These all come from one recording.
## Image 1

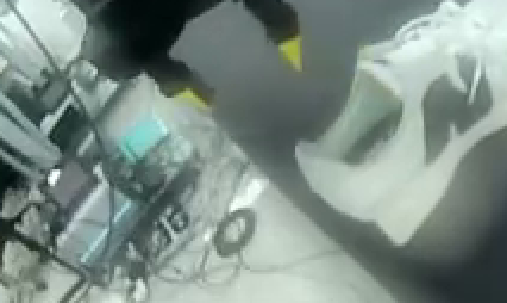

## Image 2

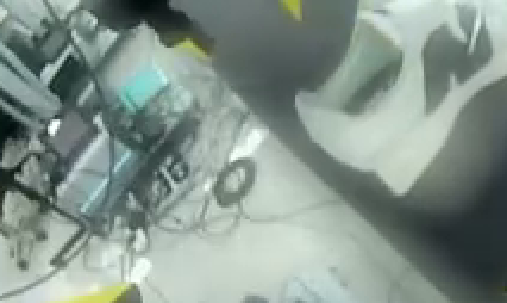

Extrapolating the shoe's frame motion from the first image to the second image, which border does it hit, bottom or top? top
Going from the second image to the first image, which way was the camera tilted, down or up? up
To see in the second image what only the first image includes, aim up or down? up
